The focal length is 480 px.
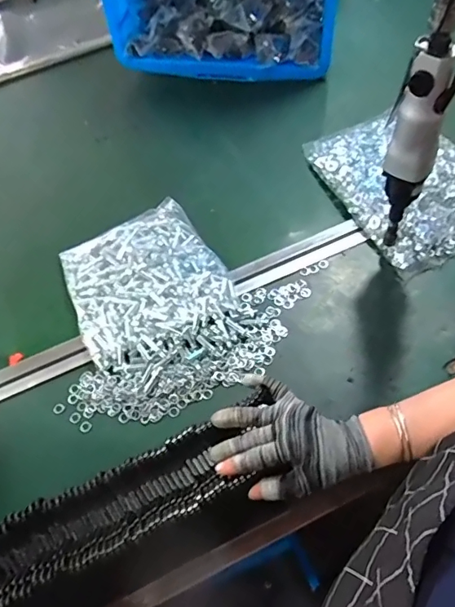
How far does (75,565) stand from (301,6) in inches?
35.02

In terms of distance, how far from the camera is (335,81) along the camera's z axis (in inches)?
38.44

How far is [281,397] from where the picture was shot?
0.499 metres

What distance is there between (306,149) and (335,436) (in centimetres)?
48.3

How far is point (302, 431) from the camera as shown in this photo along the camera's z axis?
1.473ft

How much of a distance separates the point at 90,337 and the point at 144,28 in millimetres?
587

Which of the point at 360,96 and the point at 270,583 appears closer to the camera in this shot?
the point at 270,583

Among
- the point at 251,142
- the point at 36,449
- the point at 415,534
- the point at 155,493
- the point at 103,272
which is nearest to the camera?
the point at 415,534

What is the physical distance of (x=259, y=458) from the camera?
456 mm

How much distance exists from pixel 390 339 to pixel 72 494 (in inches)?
15.87

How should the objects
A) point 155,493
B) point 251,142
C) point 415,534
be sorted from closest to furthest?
point 415,534 < point 155,493 < point 251,142

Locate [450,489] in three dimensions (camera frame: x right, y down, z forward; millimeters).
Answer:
(143, 119, 292)

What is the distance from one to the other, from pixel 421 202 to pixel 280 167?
9.22 inches

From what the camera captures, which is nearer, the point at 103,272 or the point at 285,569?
the point at 285,569

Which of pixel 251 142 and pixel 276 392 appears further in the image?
pixel 251 142

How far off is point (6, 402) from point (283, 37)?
0.727 metres

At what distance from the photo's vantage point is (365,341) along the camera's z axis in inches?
23.05

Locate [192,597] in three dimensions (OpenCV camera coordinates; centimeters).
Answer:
(-3.7, 31.1, 48.8)

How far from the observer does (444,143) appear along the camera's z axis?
0.684 metres

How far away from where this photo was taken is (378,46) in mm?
933

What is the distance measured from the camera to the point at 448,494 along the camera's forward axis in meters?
0.290

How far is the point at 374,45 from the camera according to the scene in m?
0.929

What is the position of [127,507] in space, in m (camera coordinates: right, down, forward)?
(-0.101, 0.207, 0.475)
